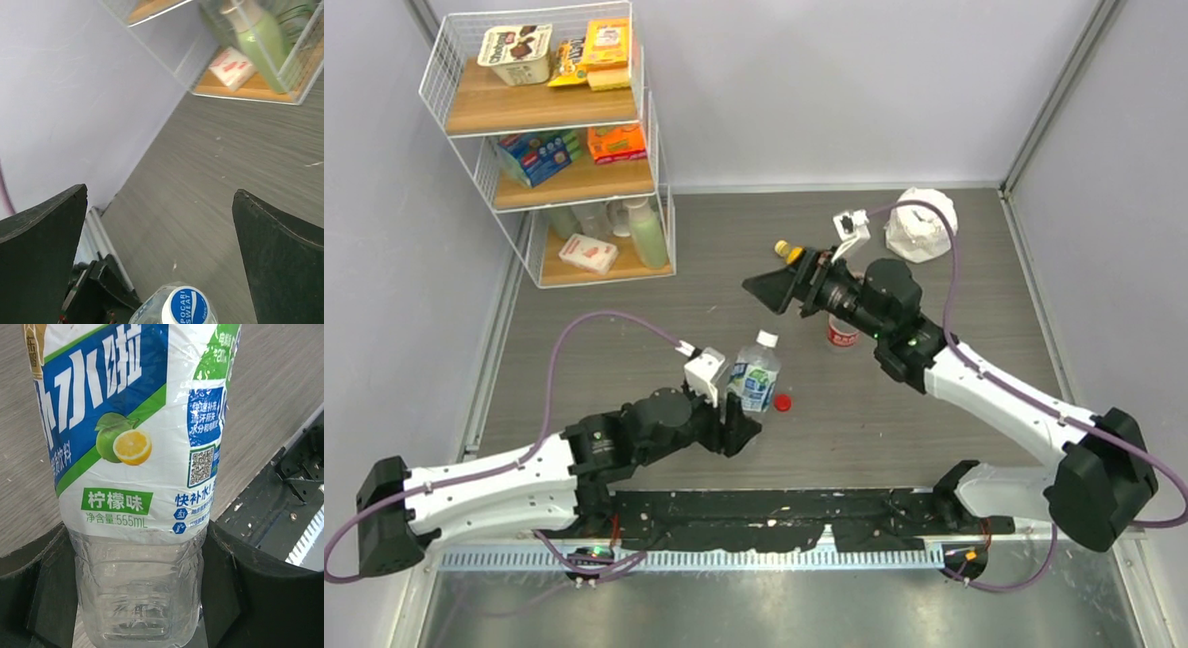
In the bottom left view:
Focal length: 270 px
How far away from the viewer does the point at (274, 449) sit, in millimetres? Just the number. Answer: 391
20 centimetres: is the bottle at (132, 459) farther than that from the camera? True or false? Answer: False.
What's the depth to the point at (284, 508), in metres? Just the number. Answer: 0.372
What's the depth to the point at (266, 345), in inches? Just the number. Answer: 16.9
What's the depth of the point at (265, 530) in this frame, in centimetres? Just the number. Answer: 35.1
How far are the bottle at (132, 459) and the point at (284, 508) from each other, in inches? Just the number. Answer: 13.4
